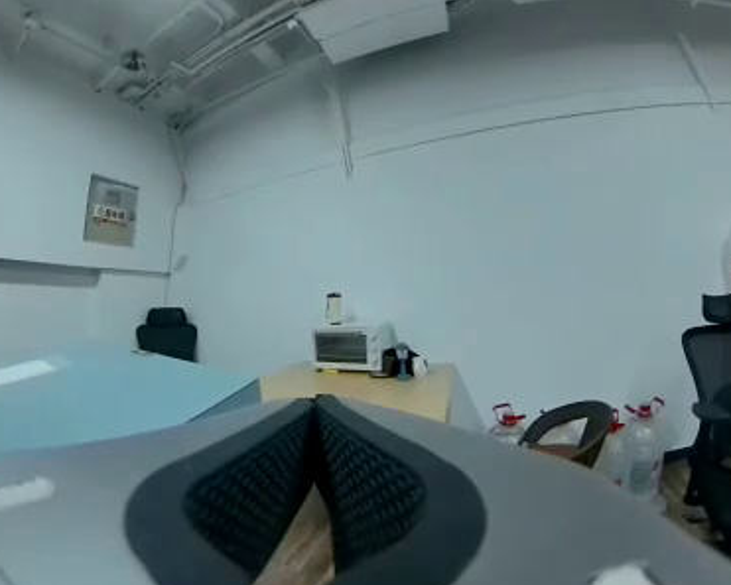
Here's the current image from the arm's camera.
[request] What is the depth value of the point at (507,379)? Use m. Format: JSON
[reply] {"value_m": 1.69}
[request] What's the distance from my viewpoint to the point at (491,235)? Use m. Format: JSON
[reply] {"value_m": 1.71}
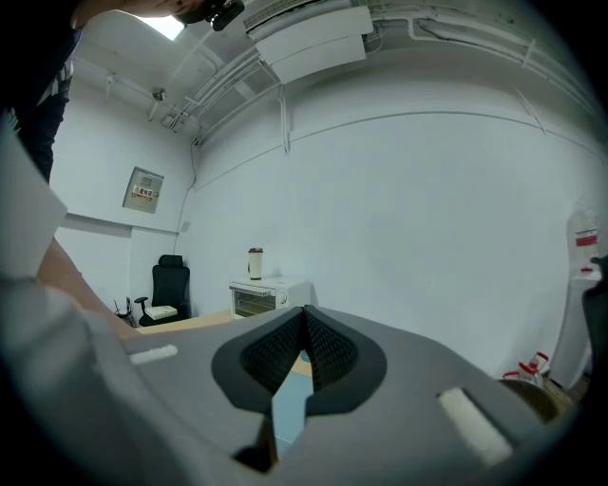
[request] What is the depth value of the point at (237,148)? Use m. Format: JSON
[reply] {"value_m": 1.45}
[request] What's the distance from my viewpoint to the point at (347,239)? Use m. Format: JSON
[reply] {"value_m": 0.82}
